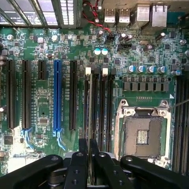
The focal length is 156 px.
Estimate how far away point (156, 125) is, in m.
0.209
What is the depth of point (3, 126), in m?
0.209
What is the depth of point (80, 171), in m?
0.084
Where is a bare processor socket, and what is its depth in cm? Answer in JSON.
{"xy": [143, 136], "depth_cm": 21.0}
